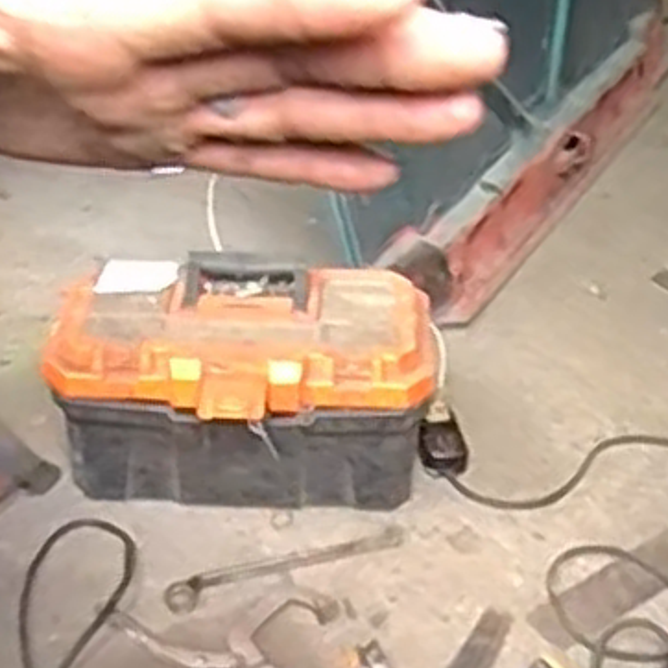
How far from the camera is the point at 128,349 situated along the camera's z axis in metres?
1.196

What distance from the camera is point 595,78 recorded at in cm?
203.7

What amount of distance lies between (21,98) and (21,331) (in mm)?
1354

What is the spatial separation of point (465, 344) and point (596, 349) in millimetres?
172

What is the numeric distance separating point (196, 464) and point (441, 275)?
474 millimetres

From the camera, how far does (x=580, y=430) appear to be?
1.434 m

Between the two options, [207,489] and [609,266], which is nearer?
[207,489]

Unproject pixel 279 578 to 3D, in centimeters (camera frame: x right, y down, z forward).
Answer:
(-5.5, 24.2, 121.9)

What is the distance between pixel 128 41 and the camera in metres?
0.262

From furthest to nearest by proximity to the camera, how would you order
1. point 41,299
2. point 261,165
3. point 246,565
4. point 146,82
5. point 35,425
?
1. point 41,299
2. point 35,425
3. point 246,565
4. point 261,165
5. point 146,82

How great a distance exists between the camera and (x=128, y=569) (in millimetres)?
1223

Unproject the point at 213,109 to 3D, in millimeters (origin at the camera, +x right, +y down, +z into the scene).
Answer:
(-30, -56, 292)

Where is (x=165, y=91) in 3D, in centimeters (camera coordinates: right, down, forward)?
(-4.1, -5.9, 28.2)

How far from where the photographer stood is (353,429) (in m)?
1.215

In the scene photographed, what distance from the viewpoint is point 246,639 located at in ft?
3.763

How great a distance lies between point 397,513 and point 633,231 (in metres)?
0.763

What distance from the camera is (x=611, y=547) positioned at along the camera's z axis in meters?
1.273

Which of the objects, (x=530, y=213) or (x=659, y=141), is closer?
(x=530, y=213)

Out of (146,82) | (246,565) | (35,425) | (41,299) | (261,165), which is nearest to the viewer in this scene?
(146,82)

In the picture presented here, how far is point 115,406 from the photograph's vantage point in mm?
1213

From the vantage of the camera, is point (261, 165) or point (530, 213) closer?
point (261, 165)

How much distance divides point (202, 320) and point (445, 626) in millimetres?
386

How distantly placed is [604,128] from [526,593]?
112.9cm
